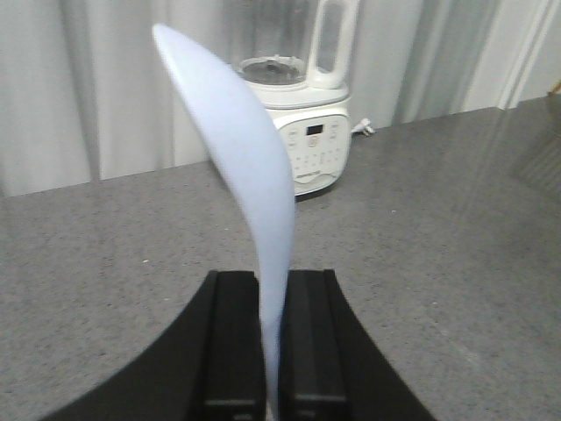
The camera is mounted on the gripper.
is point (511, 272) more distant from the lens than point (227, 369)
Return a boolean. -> True
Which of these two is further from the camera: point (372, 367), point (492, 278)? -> point (492, 278)
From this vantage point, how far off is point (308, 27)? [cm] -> The depth is 63.7 centimeters.
